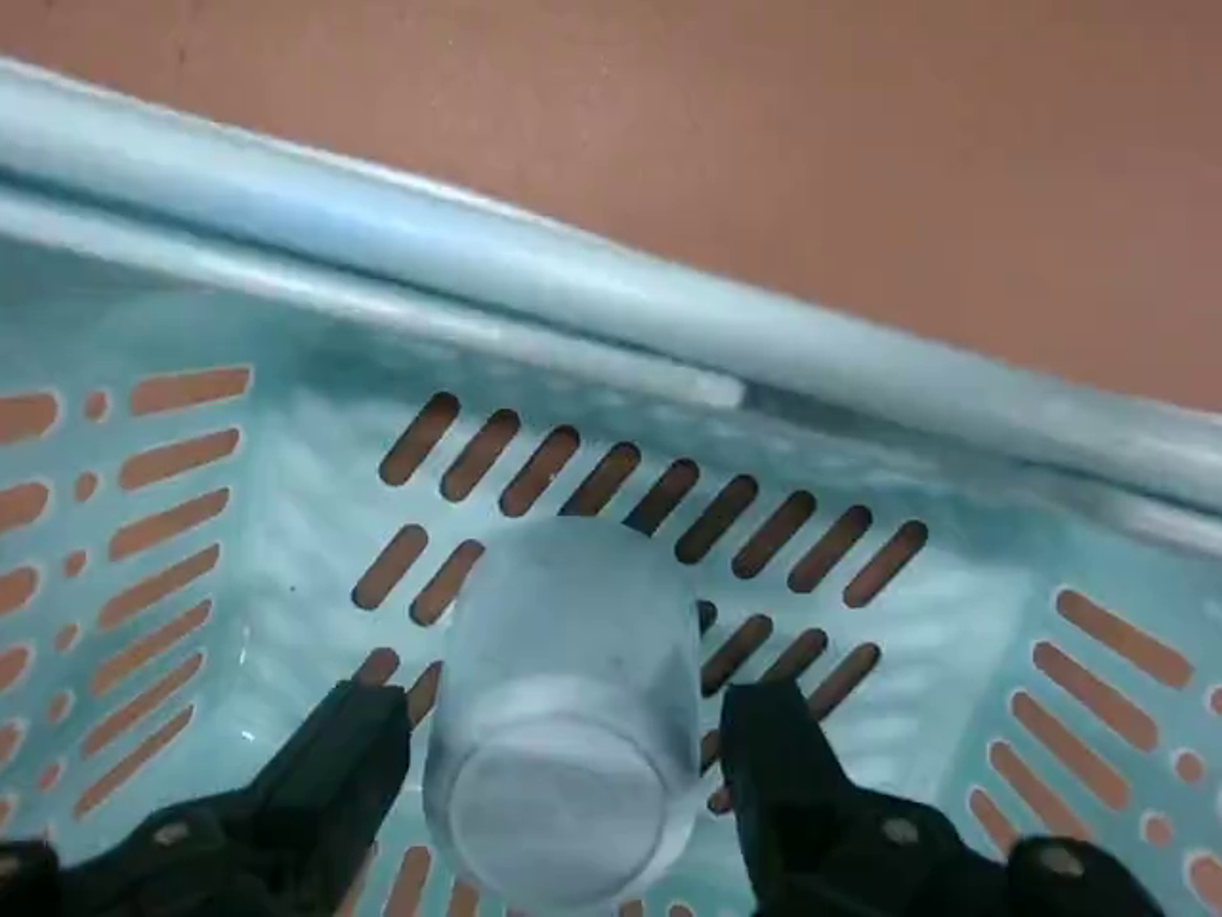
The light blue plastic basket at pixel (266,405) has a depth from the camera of 0.208 m.
